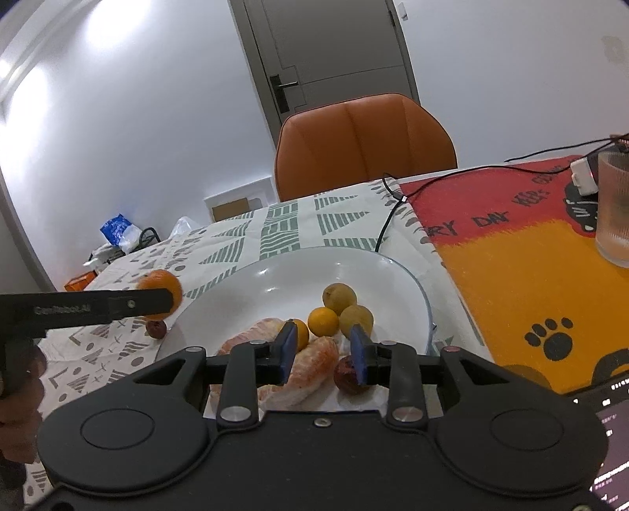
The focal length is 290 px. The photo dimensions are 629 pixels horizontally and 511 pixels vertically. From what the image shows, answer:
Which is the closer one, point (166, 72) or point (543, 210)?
point (543, 210)

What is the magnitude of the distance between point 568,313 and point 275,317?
0.829ft

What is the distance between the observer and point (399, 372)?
0.248 ft

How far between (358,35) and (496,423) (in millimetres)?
1786

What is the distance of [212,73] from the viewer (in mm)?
1354

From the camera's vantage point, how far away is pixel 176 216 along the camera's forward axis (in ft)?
5.853

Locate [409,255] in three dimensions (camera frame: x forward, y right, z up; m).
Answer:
(0.278, 0.085, 0.004)

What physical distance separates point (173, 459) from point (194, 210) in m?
1.948

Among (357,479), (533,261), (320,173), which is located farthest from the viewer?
(320,173)

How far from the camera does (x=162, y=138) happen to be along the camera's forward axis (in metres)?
1.521

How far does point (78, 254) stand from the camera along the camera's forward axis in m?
1.872

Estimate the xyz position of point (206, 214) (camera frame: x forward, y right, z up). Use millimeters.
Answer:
(1788, -757, 290)

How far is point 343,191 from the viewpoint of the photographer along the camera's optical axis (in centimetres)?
51.1

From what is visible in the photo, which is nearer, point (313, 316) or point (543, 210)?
point (313, 316)

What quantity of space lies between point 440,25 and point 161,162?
173.2 centimetres

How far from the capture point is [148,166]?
5.246ft

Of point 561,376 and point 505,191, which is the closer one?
point 561,376

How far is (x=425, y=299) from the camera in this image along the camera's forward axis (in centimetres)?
17.8

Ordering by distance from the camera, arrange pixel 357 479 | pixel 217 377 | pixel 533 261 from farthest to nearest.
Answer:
pixel 533 261, pixel 217 377, pixel 357 479

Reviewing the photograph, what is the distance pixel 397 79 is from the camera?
1409 mm

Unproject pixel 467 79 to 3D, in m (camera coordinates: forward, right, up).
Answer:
(0.883, 0.564, 0.703)

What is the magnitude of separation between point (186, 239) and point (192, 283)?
0.702ft

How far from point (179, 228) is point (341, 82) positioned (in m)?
1.277
